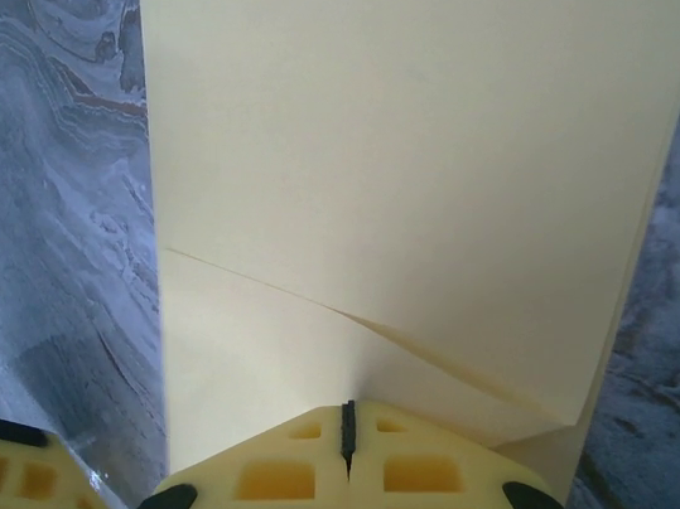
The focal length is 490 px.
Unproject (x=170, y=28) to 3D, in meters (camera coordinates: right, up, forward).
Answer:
(-0.036, 0.049, 0.104)

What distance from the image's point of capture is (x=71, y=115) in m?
0.136

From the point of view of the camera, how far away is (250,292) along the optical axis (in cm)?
10.7

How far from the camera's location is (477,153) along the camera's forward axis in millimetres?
72

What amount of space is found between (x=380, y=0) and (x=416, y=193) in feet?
0.100

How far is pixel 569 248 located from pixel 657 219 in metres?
0.011

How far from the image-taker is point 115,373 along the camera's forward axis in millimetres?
154

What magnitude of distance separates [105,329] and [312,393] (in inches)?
3.21

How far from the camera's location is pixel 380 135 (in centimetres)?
8.0

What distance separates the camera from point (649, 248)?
2.42 inches

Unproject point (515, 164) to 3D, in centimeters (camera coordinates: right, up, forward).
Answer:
(2.5, 1.3, 6.9)

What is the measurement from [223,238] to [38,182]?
8.8 centimetres

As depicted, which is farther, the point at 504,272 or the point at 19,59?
the point at 19,59

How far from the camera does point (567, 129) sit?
0.210ft

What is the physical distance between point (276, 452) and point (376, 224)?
3.9 cm

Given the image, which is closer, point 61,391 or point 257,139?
point 257,139

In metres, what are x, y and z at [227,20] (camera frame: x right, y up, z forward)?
(-0.022, 0.045, 0.094)

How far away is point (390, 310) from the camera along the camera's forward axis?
87mm

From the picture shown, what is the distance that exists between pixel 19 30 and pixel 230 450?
5.55 inches

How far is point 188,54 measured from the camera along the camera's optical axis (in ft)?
0.337

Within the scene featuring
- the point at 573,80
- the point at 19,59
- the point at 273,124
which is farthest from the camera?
the point at 19,59

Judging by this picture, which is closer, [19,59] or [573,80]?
[573,80]

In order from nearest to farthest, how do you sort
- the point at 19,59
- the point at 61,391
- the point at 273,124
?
1. the point at 273,124
2. the point at 19,59
3. the point at 61,391
